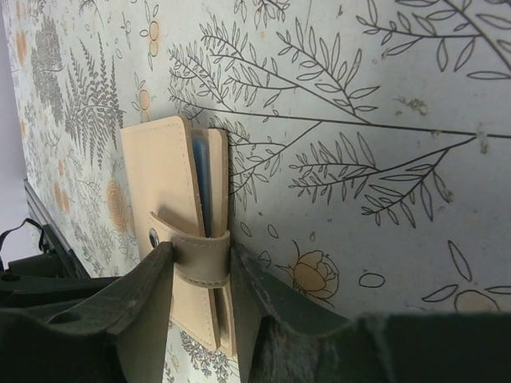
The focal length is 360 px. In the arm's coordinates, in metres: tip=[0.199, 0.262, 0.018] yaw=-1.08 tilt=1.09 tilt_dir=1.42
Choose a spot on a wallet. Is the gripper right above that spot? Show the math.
Wallet: pixel (159, 153)
Going straight down, the gripper lands at: (201, 250)
Error right in the picture: about -0.032 m
Error up in the picture: about 0.036 m
Picture right, in the arm's axes = (cos(yaw), sin(yaw)) = (cos(-1.08), sin(-1.08)) = (0.471, -0.882)
Picture up, in the arm's axes = (-sin(yaw), cos(yaw)) = (0.882, 0.471)
Move = error right * picture right + error up * picture up = -0.032 * (0.471, -0.882) + 0.036 * (0.882, 0.471) = (0.017, 0.045) m
Target = tip + move = (0.199, 0.262) + (0.017, 0.045) = (0.216, 0.307) m
Distance to move = sqrt(0.017^2 + 0.045^2) = 0.048 m
Lined up (within 0.02 m)? 0.048 >= 0.02, so no
